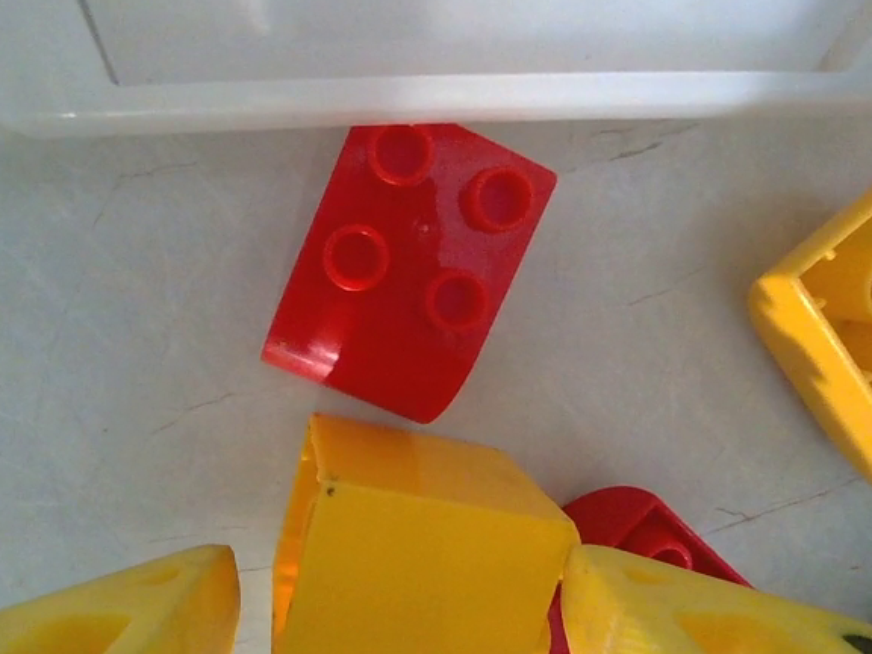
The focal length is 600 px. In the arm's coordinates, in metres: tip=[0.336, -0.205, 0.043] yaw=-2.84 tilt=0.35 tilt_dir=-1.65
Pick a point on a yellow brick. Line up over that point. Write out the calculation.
Yellow brick: at (423, 548)
Going straight down, the gripper lands at: (400, 578)
Offset right in the image ~ 0.002 m
Offset up in the image ~ 0.010 m
Image right, in the arm's axes = (cos(yaw), sin(yaw)) = (cos(-2.84), sin(-2.84)) = (-0.955, -0.297)
Image up, in the arm's axes = (-sin(yaw), cos(yaw)) = (0.297, -0.955)
Move = offset right * image right + offset up * image up = 0.002 * (-0.955, -0.297) + 0.010 * (0.297, -0.955) = (0.001, -0.010) m
New position = tip + move = (0.336, -0.205) + (0.001, -0.010) = (0.337, -0.215) m
Length of the move = sqrt(0.001**2 + (-0.010)**2) = 0.010 m
Lined up to begin with (within 0.02 m)? 0.010 < 0.02, so yes
